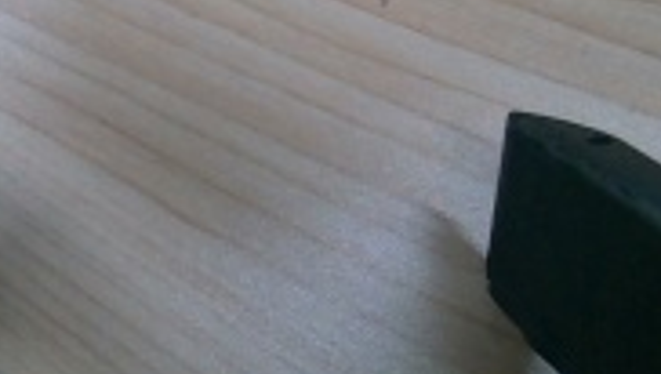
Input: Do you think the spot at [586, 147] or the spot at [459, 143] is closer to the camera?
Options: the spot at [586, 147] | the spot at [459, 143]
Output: the spot at [586, 147]
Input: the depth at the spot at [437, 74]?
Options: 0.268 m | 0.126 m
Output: 0.126 m
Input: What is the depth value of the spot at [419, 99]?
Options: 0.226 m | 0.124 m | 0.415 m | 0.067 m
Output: 0.124 m
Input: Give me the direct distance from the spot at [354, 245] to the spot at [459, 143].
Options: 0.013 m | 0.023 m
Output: 0.023 m
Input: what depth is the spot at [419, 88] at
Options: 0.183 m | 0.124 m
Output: 0.124 m
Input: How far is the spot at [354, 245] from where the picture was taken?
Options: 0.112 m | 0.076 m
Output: 0.112 m
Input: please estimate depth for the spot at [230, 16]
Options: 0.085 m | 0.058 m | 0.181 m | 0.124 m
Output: 0.124 m
